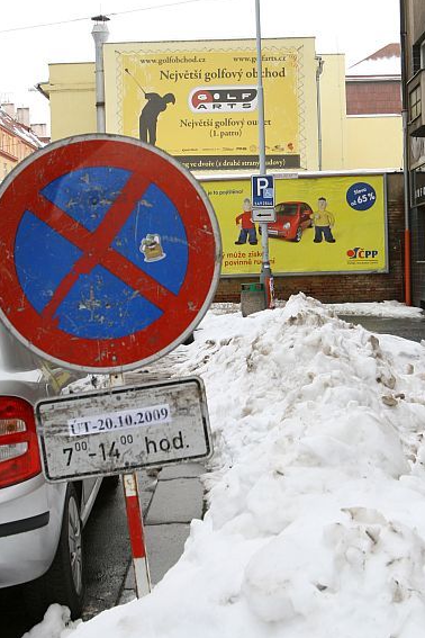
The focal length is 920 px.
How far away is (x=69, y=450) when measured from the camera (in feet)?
9.14

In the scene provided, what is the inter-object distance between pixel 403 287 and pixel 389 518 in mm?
22340

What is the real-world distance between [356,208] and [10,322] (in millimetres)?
23193

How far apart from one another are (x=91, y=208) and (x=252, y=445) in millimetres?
3870

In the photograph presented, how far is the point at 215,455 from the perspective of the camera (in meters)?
6.52

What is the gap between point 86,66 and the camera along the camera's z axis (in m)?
43.1

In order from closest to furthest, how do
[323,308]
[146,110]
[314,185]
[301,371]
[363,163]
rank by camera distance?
1. [301,371]
2. [323,308]
3. [314,185]
4. [146,110]
5. [363,163]

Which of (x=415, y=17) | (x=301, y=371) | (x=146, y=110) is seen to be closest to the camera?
(x=301, y=371)

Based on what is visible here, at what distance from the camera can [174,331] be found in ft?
9.13

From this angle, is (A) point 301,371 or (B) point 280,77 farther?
(B) point 280,77

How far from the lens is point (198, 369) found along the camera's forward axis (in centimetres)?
975

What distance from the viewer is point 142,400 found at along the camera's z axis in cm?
280

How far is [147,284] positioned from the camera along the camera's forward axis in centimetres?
278

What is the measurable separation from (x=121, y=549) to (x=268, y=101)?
32930mm

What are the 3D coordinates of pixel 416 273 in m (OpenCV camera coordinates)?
(5.32, -1.17, 23.88)

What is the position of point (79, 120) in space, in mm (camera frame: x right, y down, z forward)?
(-6278, -9331, 43525)

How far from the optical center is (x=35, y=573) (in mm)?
3649

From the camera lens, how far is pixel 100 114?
34.1 meters

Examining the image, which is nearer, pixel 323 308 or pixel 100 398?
pixel 100 398

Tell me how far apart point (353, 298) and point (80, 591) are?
21952mm

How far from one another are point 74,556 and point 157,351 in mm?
1662

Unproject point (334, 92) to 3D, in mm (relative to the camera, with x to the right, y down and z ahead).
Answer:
(6845, -12688, 51335)

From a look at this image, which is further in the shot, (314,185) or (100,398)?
(314,185)
